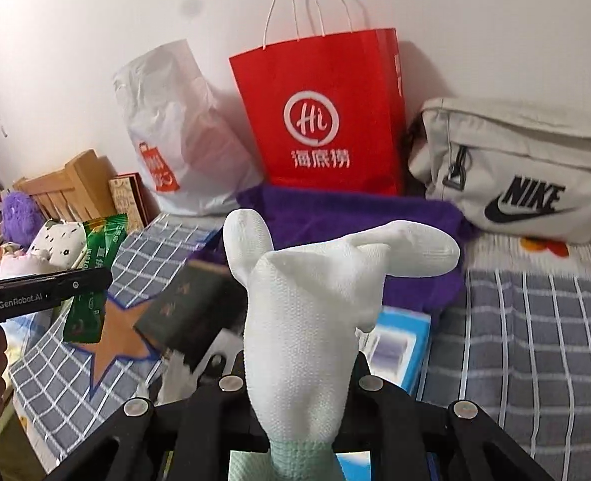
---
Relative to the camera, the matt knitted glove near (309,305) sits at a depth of 0.081m.
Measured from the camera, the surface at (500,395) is 0.211m away.
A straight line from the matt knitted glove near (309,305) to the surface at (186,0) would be 0.679m long.
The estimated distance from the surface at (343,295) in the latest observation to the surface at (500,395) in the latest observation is 0.247m.
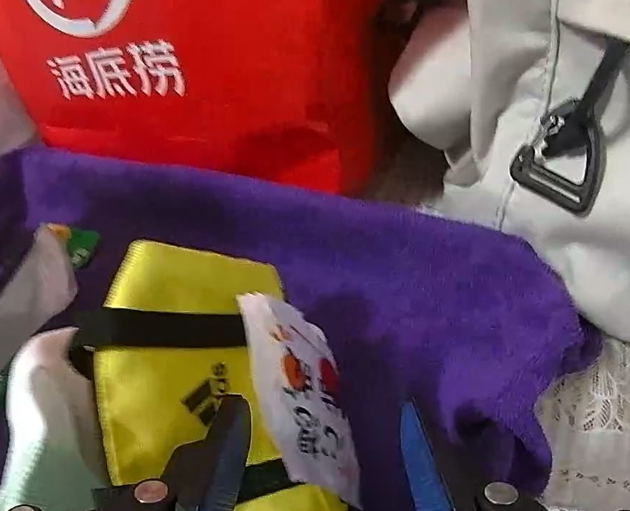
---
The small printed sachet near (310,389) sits 0.126m from the camera.
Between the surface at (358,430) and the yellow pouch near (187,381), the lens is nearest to the yellow pouch near (187,381).
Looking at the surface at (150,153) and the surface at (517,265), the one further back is the surface at (150,153).
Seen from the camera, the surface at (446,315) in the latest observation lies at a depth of 0.160m.
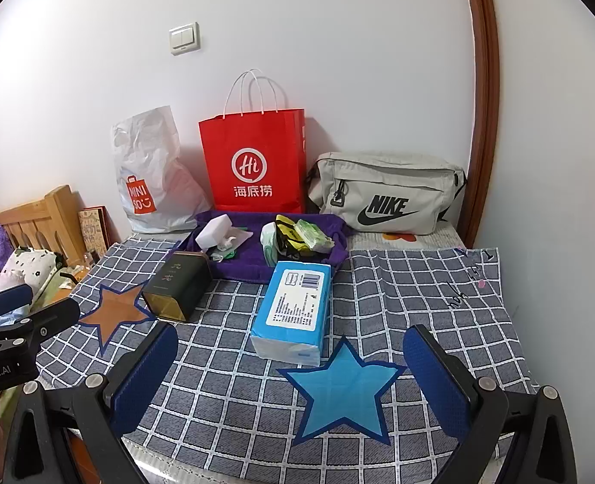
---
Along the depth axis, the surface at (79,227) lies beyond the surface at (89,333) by 0.486m.
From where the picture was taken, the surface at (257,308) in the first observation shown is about 0.084m away.
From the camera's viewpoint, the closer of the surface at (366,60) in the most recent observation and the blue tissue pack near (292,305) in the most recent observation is the blue tissue pack near (292,305) in the most recent observation.
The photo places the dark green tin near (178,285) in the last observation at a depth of 0.395m.
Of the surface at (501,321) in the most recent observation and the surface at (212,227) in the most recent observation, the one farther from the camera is the surface at (212,227) in the most recent observation.
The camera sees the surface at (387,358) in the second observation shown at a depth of 0.165m.
